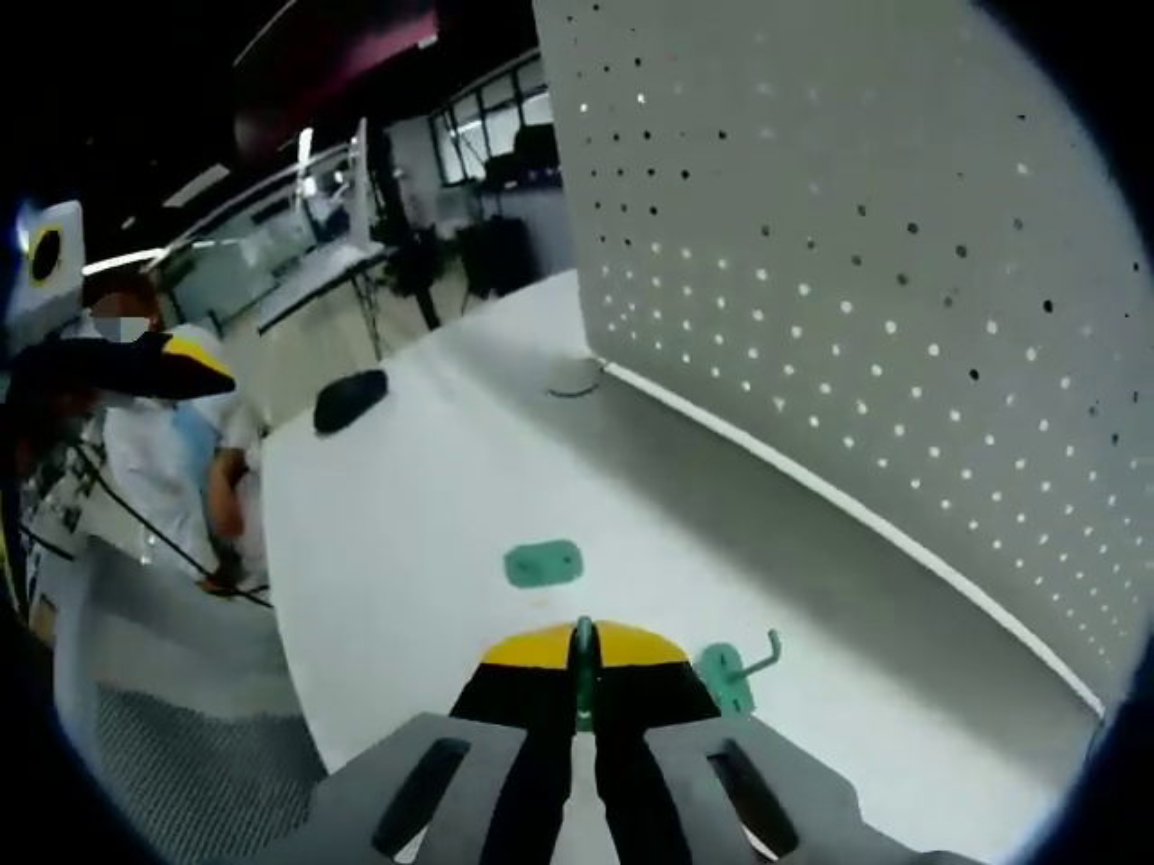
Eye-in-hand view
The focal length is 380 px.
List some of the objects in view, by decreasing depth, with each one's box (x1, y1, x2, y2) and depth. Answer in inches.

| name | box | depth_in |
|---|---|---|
| white desk | [258, 240, 389, 335] | 22.8 |
| black computer mouse | [314, 369, 388, 434] | 13.6 |
| white desk | [265, 272, 1094, 860] | 10.2 |
| green plastic plate | [505, 539, 582, 589] | 8.3 |

